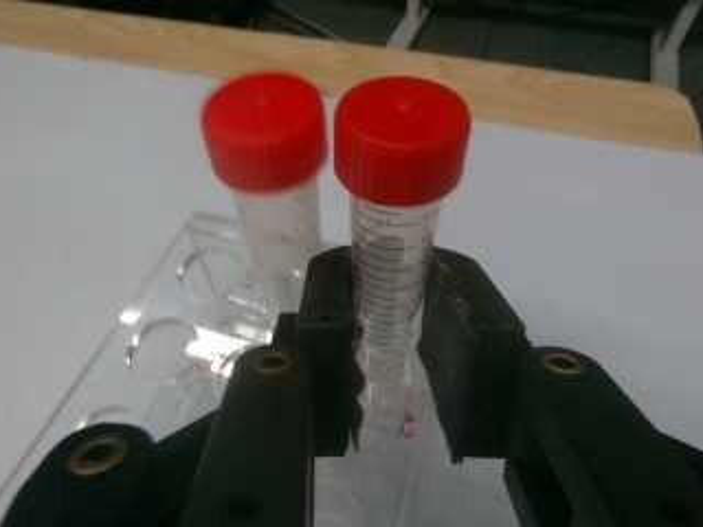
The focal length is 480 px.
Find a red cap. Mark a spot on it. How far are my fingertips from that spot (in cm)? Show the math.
Where the fingertips would meet: pixel (379, 291), depth: about 11.2 cm
Red cap: pixel (403, 115), depth: about 5.9 cm
Forward = object depth - fingertip depth = 5.9 - 11.2 = -5.3 cm
Right of the fingertips: about -0.1 cm
Down from the fingertips: about -2.5 cm
Total distance = sqrt(forward^2 + right^2 + down^2) = sqrt((-5.3)^2 + (-0.1)^2 + (-2.5)^2) = 5.9 cm
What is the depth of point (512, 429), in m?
0.076
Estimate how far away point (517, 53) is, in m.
1.405
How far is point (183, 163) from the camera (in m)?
0.260
